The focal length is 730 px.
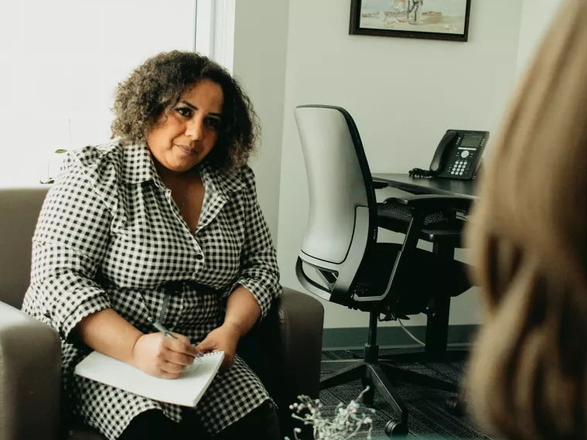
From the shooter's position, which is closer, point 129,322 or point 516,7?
point 129,322

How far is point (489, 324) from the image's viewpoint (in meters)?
0.32

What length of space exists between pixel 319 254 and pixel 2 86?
1.30 metres

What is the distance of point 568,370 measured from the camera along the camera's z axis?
29 cm

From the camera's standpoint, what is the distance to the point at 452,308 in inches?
144

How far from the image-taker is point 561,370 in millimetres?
295

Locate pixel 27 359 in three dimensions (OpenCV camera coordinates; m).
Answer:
(-0.51, 0.27, 1.36)

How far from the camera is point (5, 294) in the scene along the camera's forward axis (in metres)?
1.79

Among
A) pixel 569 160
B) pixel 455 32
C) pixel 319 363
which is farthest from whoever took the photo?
pixel 455 32

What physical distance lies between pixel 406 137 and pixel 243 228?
1.69 meters

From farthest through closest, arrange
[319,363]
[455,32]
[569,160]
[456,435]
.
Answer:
[455,32] → [456,435] → [319,363] → [569,160]

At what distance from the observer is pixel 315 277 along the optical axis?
2932mm

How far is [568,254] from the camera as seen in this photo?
28cm

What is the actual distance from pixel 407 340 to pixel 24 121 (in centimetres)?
204

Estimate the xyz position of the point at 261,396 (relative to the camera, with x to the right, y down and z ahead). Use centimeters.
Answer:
(-7, 40, 164)

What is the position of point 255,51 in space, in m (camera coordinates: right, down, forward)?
(-0.15, -0.67, 2.91)

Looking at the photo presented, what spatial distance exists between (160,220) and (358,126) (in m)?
1.76

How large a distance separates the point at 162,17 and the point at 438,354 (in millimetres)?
1742

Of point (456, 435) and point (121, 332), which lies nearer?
point (121, 332)

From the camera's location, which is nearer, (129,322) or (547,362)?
(547,362)

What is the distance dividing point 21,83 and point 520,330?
2.62m

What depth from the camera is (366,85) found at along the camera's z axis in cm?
328

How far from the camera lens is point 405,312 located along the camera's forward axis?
8.02 feet
